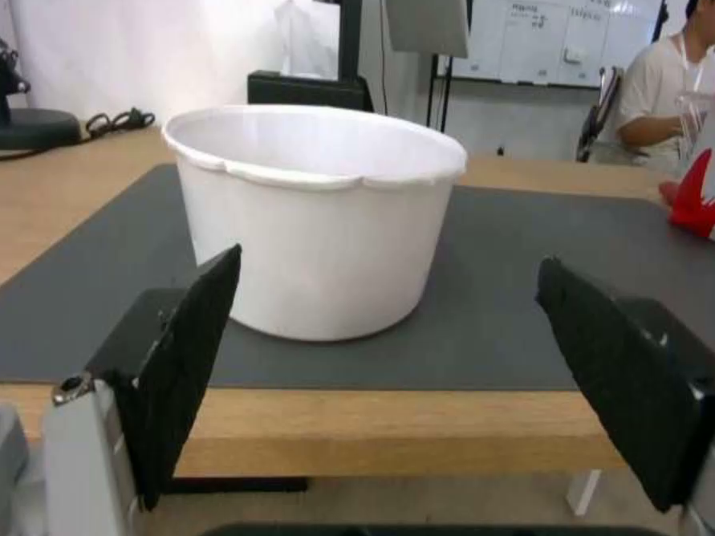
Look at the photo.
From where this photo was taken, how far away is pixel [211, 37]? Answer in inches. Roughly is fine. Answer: I'd estimate 29 inches.
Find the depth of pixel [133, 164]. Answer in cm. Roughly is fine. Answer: I'd say 56 centimetres.
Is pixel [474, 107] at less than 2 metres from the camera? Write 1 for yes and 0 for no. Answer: 0
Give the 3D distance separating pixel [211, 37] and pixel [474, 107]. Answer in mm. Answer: About 2595 millimetres apart.
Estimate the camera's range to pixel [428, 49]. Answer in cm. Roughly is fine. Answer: Maybe 187 centimetres.
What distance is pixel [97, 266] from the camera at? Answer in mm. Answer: Around 328 millimetres.
